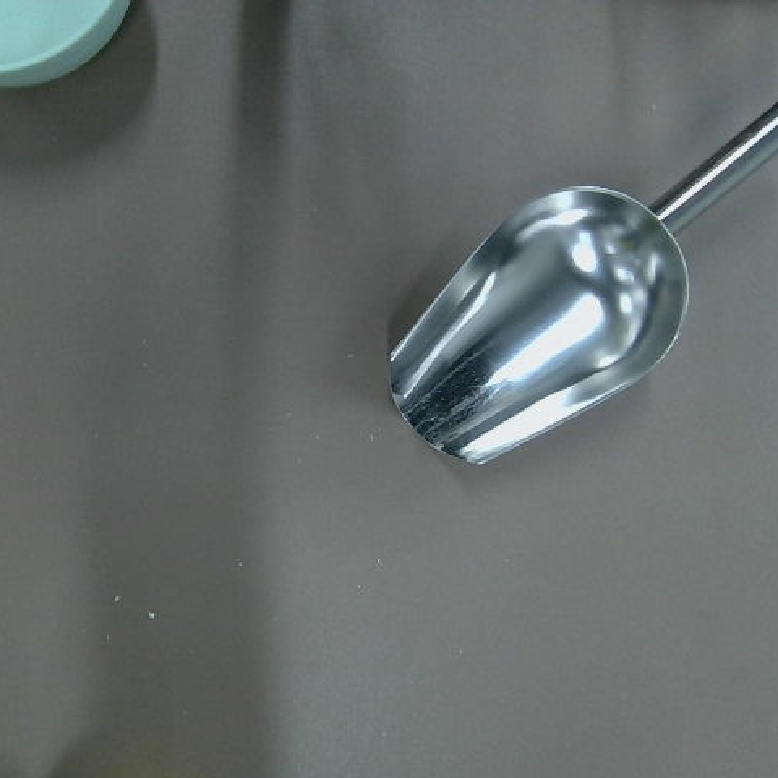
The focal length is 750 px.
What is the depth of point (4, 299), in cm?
38.6
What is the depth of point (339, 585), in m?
0.381
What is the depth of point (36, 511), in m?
0.382
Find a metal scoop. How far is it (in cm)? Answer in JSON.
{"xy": [563, 308], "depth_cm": 36.3}
